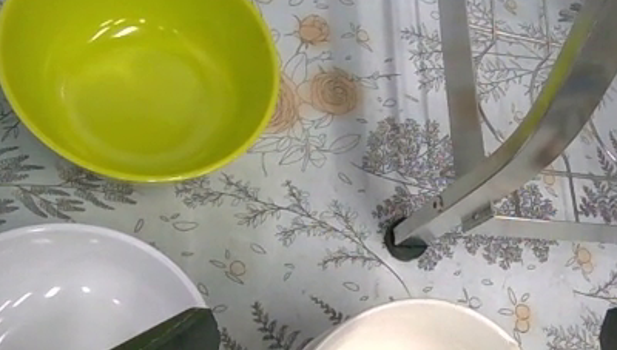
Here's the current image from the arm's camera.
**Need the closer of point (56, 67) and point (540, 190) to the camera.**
Point (56, 67) is closer to the camera.

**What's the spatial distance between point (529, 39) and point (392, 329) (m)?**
They're about 0.260 meters apart.

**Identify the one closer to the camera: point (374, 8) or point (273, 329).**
Point (273, 329), by the look of it.

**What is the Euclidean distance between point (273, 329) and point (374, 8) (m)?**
It comes to 0.202 meters.

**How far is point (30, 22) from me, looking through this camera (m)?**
0.305 meters from the camera.

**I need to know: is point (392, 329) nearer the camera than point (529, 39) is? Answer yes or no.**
Yes

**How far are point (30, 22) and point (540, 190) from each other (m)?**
0.283 meters

